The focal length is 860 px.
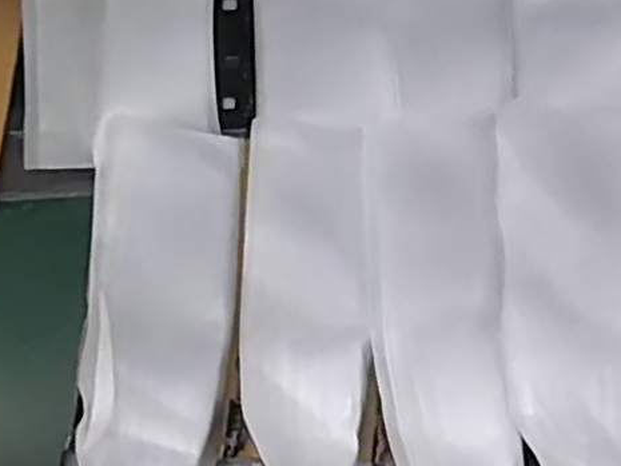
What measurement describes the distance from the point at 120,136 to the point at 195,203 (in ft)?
0.23

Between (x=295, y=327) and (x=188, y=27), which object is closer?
(x=295, y=327)

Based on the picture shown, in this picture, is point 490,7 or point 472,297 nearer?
point 472,297

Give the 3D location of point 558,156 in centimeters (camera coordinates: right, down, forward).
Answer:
(15.7, -4.8, 54.9)

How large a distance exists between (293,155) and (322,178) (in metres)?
0.03

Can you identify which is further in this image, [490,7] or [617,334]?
[490,7]

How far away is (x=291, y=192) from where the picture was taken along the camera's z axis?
555mm

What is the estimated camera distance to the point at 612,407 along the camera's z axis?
0.49 meters

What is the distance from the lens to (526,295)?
1.687 ft

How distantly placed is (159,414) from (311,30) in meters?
0.29

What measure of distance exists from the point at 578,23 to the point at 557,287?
0.19 metres

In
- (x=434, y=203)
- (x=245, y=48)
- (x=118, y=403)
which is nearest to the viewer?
(x=118, y=403)

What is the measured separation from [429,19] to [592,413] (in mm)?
285

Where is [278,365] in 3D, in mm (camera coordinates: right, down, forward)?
(-19, 79, 509)

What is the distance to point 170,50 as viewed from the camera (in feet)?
1.96

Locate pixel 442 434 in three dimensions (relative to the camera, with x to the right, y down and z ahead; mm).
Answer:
(74, 113, 481)

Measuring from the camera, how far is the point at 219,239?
56.0cm

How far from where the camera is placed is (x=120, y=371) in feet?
1.65

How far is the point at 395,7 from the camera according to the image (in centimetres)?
60.5

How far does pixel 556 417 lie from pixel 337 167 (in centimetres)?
20.5

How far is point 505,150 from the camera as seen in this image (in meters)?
0.55

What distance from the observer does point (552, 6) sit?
0.59 meters

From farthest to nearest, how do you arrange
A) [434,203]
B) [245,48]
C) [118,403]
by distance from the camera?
[245,48]
[434,203]
[118,403]
